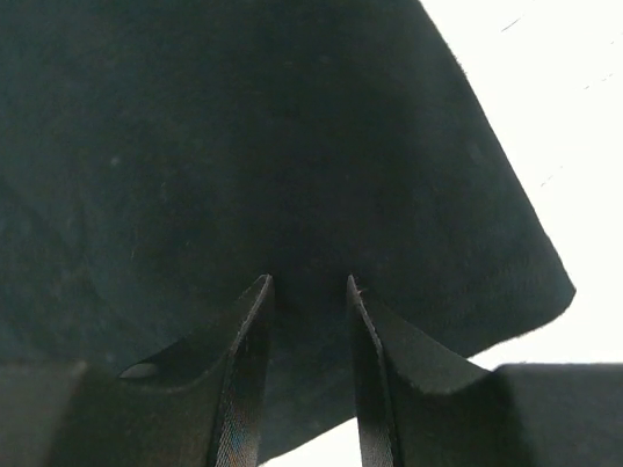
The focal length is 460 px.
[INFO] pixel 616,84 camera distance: 13.5 cm
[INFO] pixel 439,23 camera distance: 12.5 cm
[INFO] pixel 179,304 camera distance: 15.1 cm
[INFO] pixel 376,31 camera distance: 12.2 cm
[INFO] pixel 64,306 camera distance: 15.1 cm
